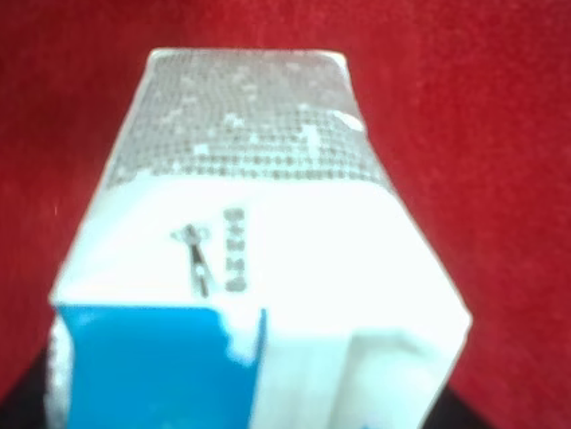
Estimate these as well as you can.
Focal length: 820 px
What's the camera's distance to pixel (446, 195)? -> 26.1 centimeters
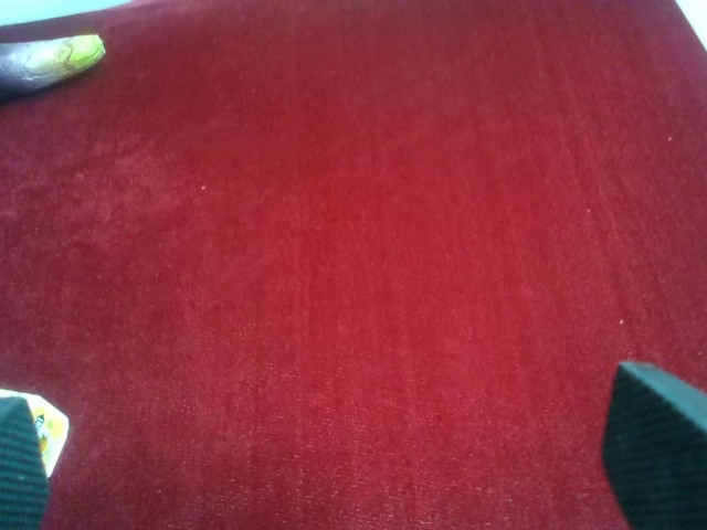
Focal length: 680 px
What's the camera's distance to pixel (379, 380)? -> 39.1 centimeters
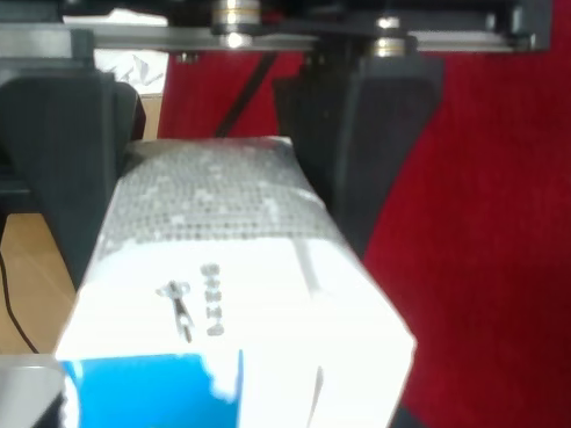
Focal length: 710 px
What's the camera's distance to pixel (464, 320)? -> 37.9 centimeters
